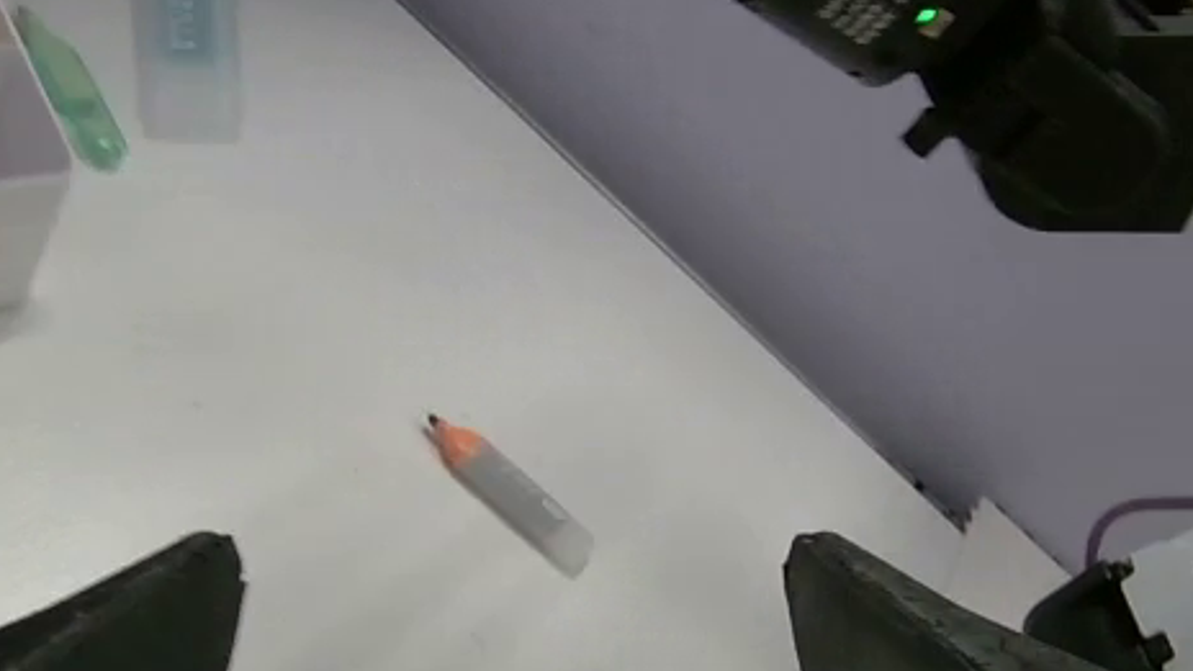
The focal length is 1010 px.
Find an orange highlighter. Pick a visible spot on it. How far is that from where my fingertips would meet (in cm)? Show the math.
Where the fingertips would meet: pixel (510, 551), depth ≈ 14.9 cm
Orange highlighter: pixel (500, 484), depth ≈ 49.0 cm
Forward = object depth − fingertip depth = 49.0 − 14.9 = 34.1 cm
Right of the fingertips ≈ -1.8 cm
Down from the fingertips ≈ 0.5 cm
Total distance = √(forward² + right² + down²) = √(34.1² + (-1.8)² + 0.5²) = 34.2 cm
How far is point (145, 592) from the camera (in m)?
0.117
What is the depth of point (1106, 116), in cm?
25.6
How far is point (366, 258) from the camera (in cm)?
56.0
